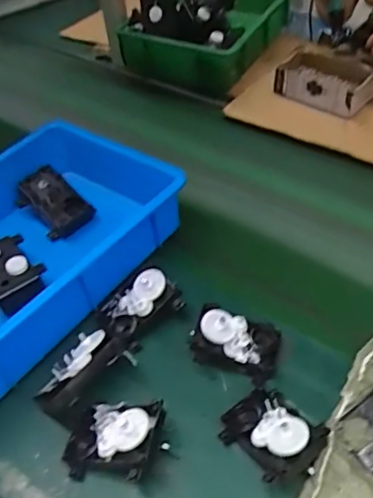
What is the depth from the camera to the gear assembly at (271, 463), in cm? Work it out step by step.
Edge pixels: (233, 405), (307, 474)
Actual size across the view ≈ 10.5 cm
Apparent size = √((307 − 233)² + (474 − 405)²) = 101 px
Focal length ≈ 510 px
Distance = focal length × actual size / apparent size = 510 × 10.5 / 101 = 53.0 cm
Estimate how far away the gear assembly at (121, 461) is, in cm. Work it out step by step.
Edge pixels: (67, 441), (157, 441)
Actual size across the view ≈ 9.3 cm
Apparent size = 157 − 67 = 90 px
Distance = focal length × actual size / apparent size = 510 × 9.3 / 90 = 52.7 cm
